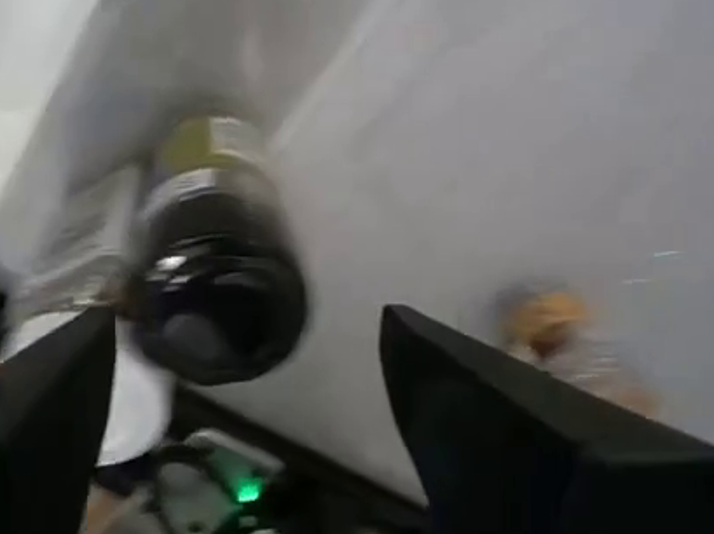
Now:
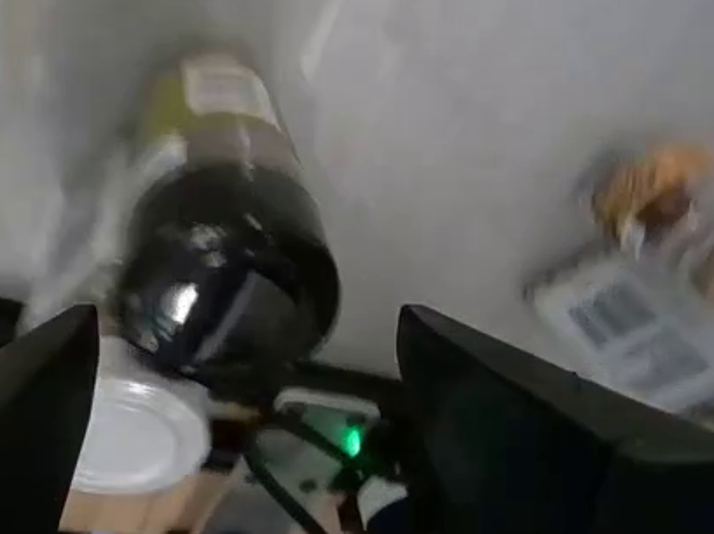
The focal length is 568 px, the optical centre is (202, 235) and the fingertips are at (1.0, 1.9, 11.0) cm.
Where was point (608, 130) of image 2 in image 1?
[521, 267]
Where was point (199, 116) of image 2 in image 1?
[219, 154]
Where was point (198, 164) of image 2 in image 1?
[219, 190]
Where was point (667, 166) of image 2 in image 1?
[559, 309]
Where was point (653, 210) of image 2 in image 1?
[542, 340]
